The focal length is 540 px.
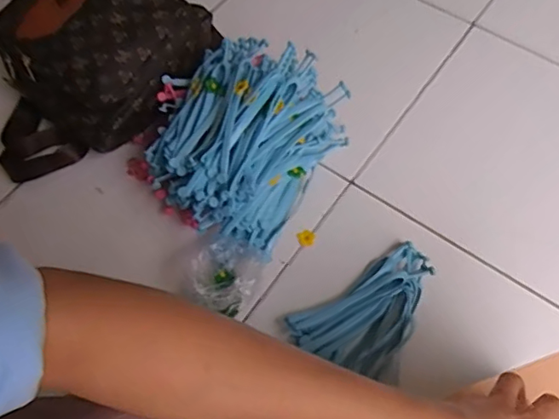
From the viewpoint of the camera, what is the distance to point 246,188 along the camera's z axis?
0.660 meters

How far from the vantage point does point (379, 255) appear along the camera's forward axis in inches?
28.97

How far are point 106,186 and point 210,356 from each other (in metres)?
0.574

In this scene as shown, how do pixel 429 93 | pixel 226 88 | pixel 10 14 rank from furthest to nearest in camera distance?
pixel 429 93
pixel 10 14
pixel 226 88

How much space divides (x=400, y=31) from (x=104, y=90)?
0.505 meters

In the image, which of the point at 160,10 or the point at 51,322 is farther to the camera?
the point at 160,10

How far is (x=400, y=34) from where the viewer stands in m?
0.914

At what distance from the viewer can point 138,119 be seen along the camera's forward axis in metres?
0.760

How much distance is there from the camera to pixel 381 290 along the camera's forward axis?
27.13 inches

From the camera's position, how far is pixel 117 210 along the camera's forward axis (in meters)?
0.767

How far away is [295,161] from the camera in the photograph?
28.20 inches

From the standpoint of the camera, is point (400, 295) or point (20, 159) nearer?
point (400, 295)

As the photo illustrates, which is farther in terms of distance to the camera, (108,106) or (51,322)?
(108,106)

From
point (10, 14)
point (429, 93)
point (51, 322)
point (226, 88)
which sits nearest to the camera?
point (51, 322)

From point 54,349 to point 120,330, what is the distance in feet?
0.097

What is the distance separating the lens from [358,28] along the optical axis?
92.3 centimetres

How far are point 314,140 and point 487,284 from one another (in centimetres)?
30.0

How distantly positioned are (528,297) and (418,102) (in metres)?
0.342

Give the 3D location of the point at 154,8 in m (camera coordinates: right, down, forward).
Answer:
(-0.173, -0.279, 0.744)

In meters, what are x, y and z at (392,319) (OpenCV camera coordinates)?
(0.143, 0.140, 0.681)

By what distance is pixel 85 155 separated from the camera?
0.786 meters

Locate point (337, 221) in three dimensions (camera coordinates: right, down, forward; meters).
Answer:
(0.083, 0.018, 0.764)

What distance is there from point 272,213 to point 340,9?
44.0cm
